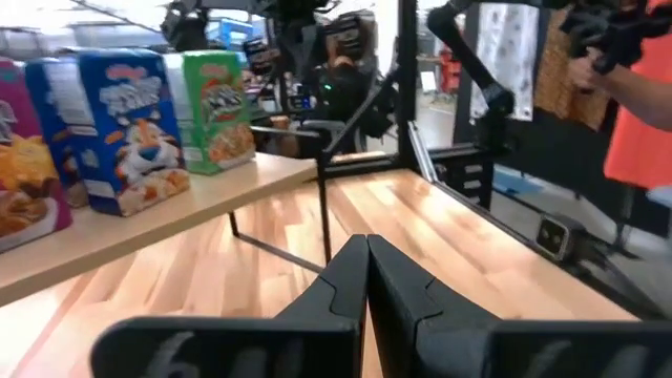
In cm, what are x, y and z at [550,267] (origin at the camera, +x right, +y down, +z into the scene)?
(26.9, 9.6, 42.6)

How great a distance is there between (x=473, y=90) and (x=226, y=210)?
3.285 metres

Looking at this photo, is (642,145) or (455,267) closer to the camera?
(455,267)

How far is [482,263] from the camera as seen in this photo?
0.445 metres

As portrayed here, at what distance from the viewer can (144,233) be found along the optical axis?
0.821 ft

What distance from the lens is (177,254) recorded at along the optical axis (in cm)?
51.4

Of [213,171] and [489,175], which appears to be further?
[489,175]

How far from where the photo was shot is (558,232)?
0.413m

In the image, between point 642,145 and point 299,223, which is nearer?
point 299,223

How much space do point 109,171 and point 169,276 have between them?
0.233 m

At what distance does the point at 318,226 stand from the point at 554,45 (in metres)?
2.686

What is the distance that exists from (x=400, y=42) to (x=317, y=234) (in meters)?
0.453

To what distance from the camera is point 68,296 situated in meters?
0.428

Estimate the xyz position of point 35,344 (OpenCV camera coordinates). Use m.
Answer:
(-0.319, 0.162, 0.355)

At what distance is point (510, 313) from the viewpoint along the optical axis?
357 millimetres

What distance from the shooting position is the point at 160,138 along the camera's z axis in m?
0.303

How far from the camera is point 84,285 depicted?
451 millimetres

